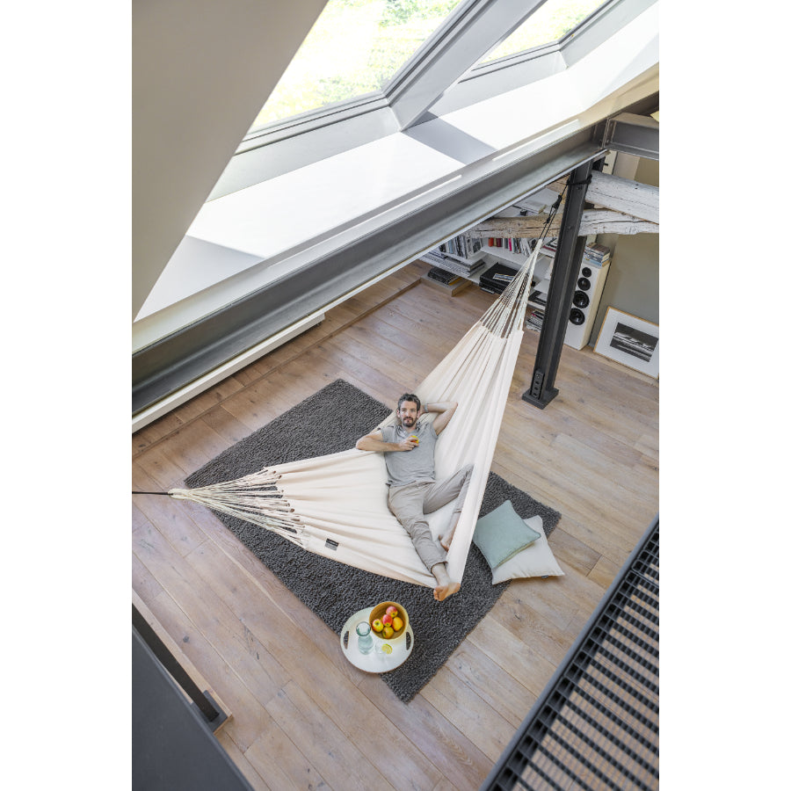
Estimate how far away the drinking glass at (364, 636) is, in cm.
211.7
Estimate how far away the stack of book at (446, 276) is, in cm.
425.4
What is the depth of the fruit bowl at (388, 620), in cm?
213.1
